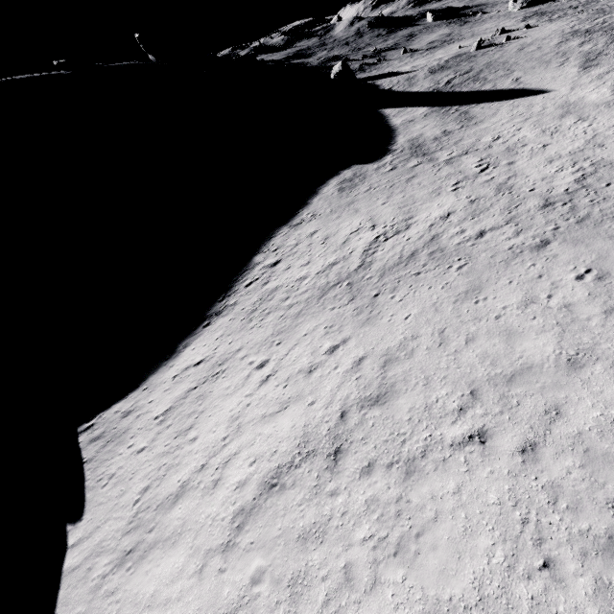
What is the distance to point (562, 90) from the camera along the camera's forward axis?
28.2m

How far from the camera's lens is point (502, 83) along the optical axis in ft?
114

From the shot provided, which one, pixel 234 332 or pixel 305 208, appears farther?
pixel 305 208

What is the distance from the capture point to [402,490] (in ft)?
26.7

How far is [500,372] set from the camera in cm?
957

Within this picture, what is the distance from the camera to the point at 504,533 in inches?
264

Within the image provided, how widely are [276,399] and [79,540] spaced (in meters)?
8.09

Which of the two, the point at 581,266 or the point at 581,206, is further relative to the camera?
the point at 581,206

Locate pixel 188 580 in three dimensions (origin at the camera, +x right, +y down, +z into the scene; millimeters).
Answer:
(-3241, 7493, 8398)

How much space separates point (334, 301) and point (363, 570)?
1070 centimetres

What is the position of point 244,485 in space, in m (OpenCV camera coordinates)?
(-2.05, 5.83, 10.00)

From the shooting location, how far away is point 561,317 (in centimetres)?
1029

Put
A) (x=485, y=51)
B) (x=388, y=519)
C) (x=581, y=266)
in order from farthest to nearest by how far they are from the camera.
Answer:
(x=485, y=51), (x=581, y=266), (x=388, y=519)

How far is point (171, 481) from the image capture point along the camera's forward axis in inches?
441

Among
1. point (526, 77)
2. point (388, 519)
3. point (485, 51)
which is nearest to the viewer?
point (388, 519)

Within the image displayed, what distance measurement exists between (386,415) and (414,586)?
164 inches

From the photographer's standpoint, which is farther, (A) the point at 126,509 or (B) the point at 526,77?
(B) the point at 526,77

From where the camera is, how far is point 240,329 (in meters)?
17.0

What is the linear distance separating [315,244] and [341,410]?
13.0 meters

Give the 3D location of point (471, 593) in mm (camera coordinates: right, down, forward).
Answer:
(3329, 5794, 6211)

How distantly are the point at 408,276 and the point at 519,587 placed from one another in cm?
1135

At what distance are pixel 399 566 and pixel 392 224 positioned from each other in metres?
16.9

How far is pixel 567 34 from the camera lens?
39.8 m
